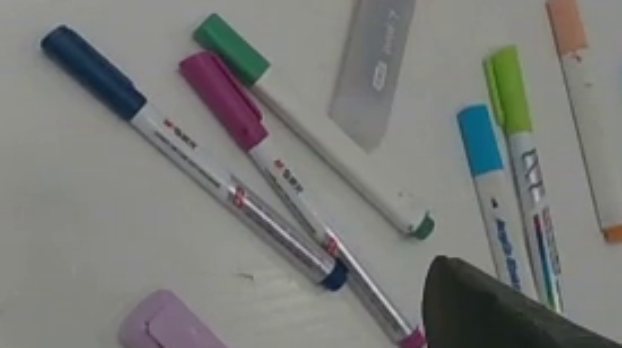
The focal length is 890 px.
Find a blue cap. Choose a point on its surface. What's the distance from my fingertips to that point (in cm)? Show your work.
Where the fingertips would meet: at (163, 269), depth: about 15.0 cm
Blue cap: at (476, 120), depth: about 38.0 cm
Forward = object depth - fingertip depth = 38.0 - 15.0 = 23.0 cm
Right of the fingertips: about 12.7 cm
Down from the fingertips: about -3.9 cm
Distance = sqrt(forward^2 + right^2 + down^2) = sqrt(23.0^2 + 12.7^2 + (-3.9)^2) = 26.6 cm
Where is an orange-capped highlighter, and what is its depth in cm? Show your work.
Position in the image: (365, 96)
Edges: (353, 17), (408, 31)
Size in pixels = sqrt((408 - 353)^2 + (31 - 17)^2) = 57 px
Actual size: about 2.3 cm
Distance from the camera = focal length * actual size / size in pixels = 890 * 2.3 / 57 = 35.9 cm
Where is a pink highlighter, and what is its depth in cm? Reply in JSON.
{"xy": [163, 333], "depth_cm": 28.6}
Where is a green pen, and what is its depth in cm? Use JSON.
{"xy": [505, 68], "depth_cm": 39.5}
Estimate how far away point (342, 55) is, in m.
0.37
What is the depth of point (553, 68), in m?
0.42
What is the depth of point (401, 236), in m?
0.35
